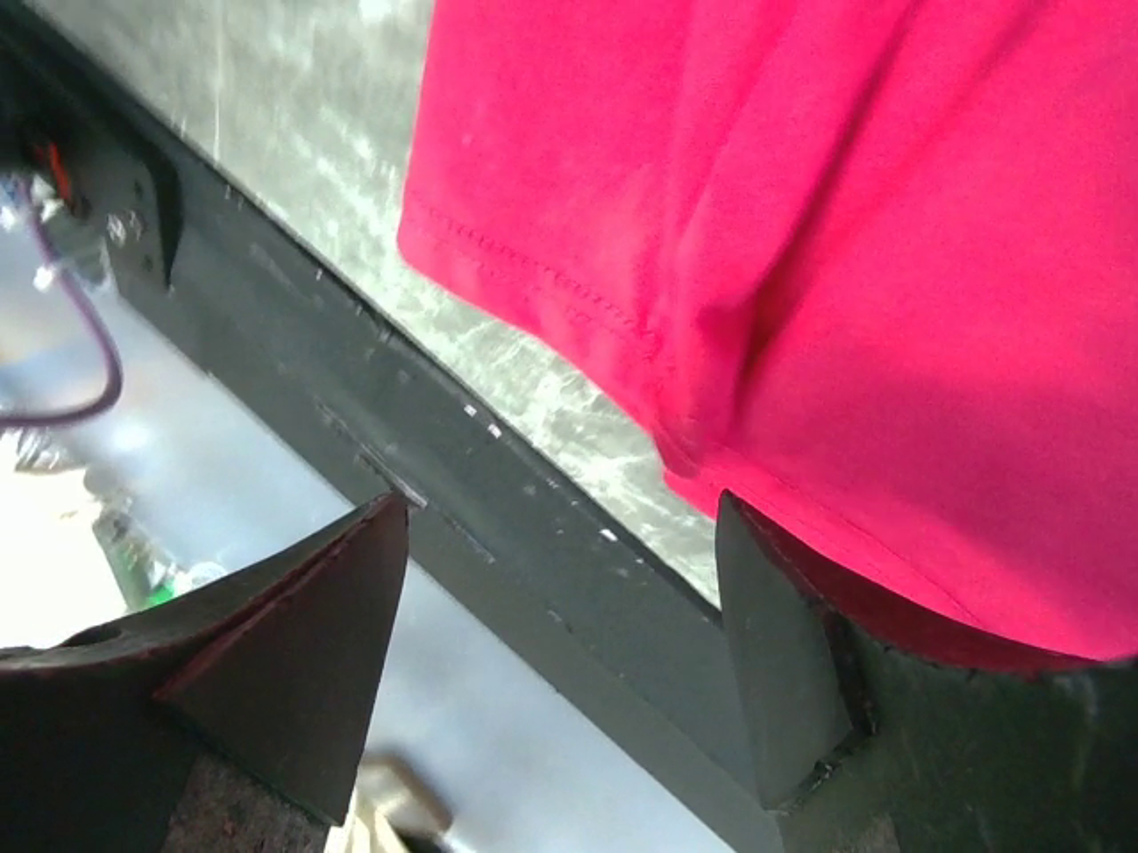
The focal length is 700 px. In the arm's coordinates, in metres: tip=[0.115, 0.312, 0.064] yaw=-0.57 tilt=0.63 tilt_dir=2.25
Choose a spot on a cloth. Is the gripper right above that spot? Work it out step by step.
Cloth: pixel (827, 235)
Going straight down, the gripper lands at: (649, 419)
Offset right in the picture ≈ 0.030 m
Offset up in the picture ≈ 0.052 m
Picture right, in the arm's axes = (cos(yaw), sin(yaw)) = (cos(-0.57), sin(-0.57)) = (0.842, -0.540)
Picture up, in the arm's axes = (-sin(yaw), cos(yaw)) = (0.540, 0.842)
Move = offset right · picture right + offset up · picture up = 0.030 · (0.842, -0.540) + 0.052 · (0.540, 0.842) = (0.053, 0.028) m
Target = tip + move = (0.115, 0.312) + (0.053, 0.028) = (0.168, 0.340) m
Length of the move = √(0.053² + 0.028²) = 0.060 m
Lined up (within 0.02 m)? 0.060 ≥ 0.02, so no
